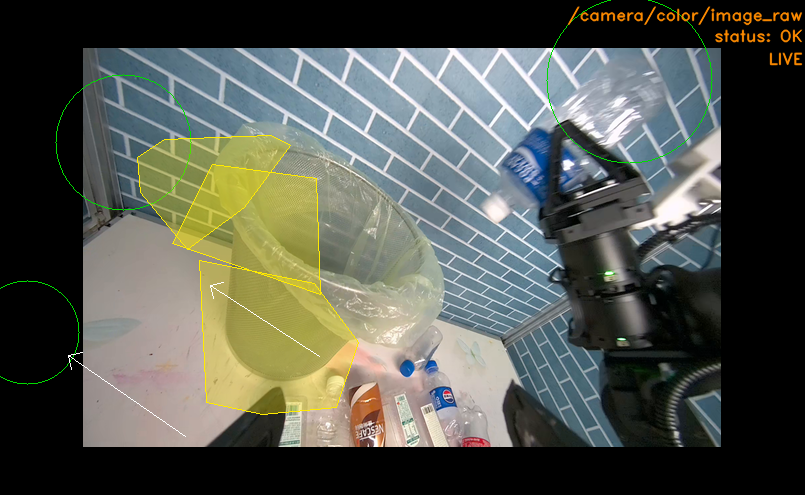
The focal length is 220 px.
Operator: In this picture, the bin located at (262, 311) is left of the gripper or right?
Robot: left
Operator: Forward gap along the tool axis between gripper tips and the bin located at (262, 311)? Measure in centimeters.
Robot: 16 cm
